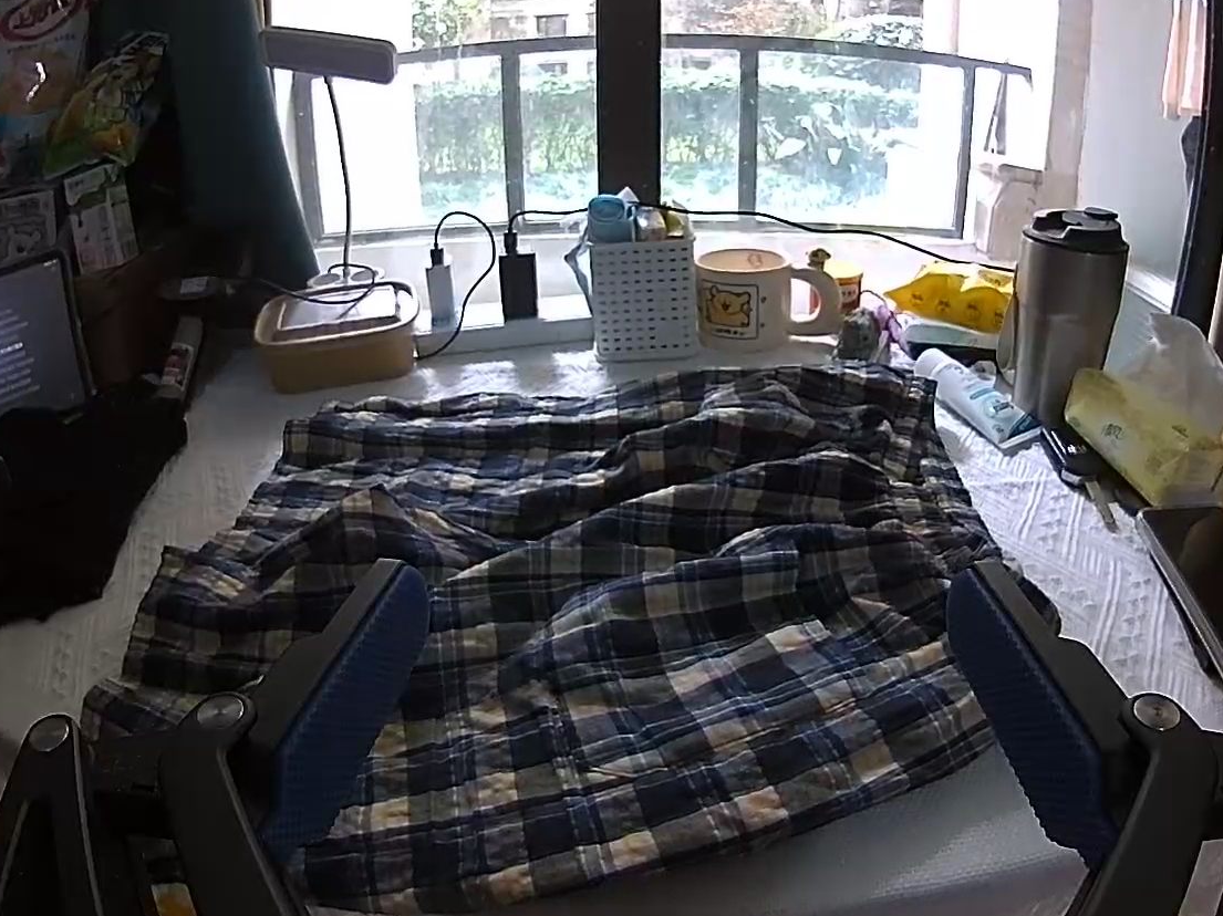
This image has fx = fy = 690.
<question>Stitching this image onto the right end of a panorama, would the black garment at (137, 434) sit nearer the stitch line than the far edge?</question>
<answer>Yes.</answer>
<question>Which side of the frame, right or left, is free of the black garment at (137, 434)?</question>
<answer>Right.</answer>
